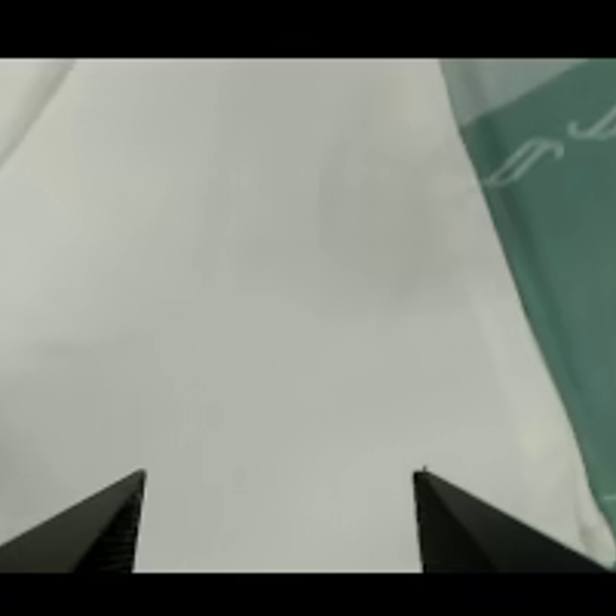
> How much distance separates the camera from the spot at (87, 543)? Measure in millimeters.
143 mm
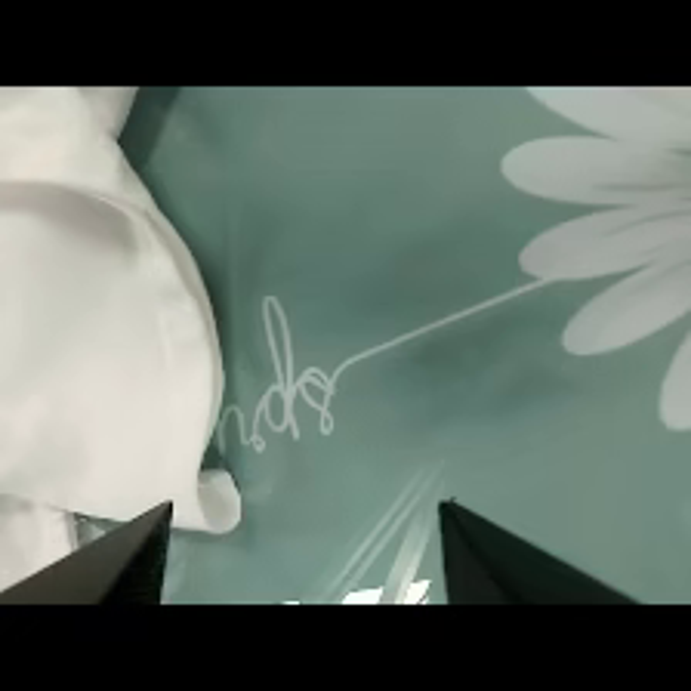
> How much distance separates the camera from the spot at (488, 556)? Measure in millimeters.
159 mm
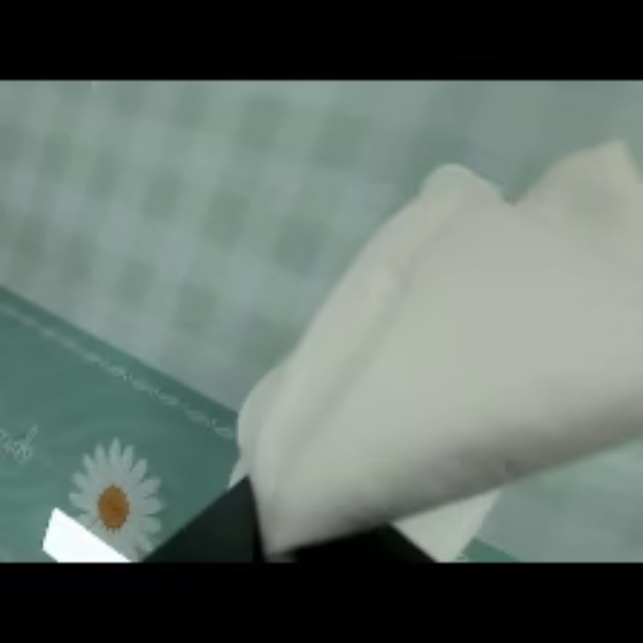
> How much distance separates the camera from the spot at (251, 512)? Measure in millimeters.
161 mm
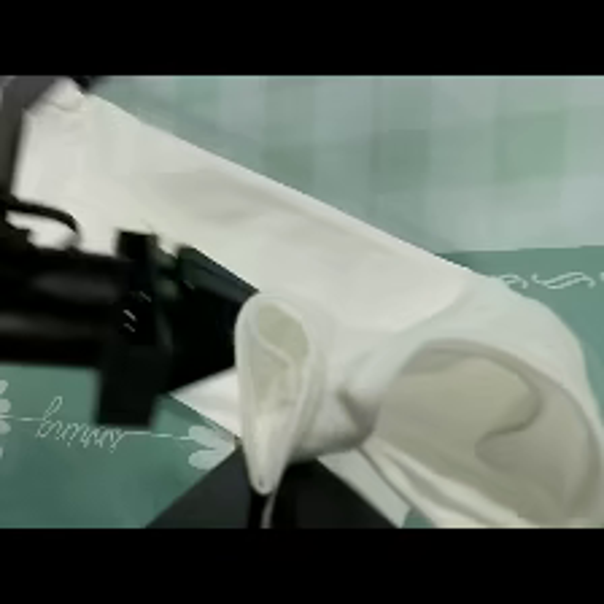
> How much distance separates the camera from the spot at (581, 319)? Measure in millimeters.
360 mm
